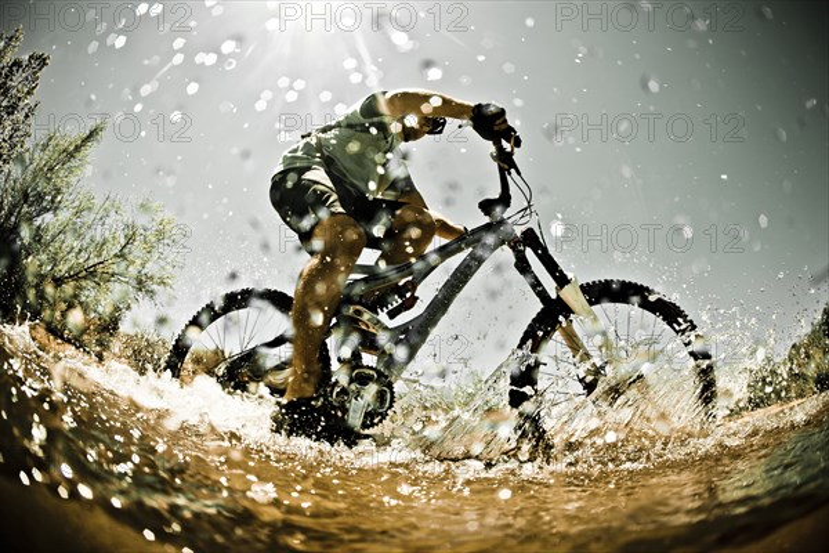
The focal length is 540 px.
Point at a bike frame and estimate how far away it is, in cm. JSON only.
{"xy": [445, 296], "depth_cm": 179.1}
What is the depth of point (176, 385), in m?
1.93
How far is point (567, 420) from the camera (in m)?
1.70
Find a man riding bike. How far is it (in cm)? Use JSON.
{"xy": [359, 203], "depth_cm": 181.2}
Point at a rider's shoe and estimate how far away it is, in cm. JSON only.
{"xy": [312, 422], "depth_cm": 166.8}
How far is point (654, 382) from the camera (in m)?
1.71
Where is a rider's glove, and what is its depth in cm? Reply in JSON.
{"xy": [493, 123], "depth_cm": 161.2}
